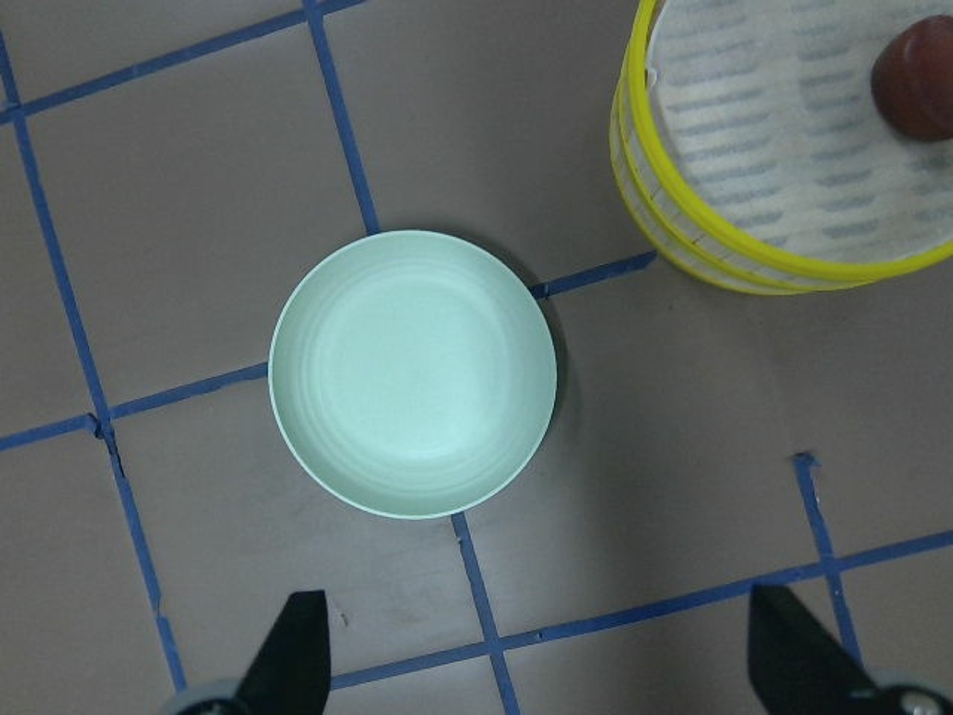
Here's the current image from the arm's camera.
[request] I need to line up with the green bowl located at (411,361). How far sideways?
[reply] 6.4 centimeters to the left.
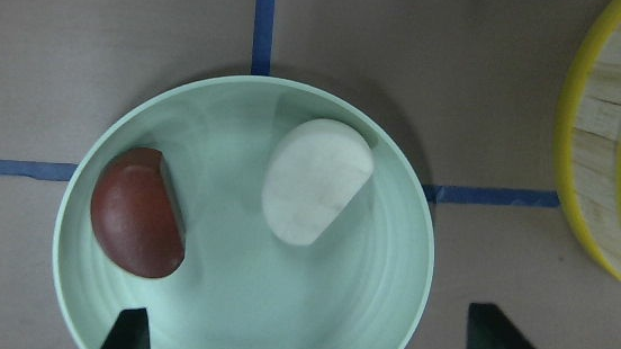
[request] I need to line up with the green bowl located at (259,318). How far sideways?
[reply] 1.6 centimeters to the left.
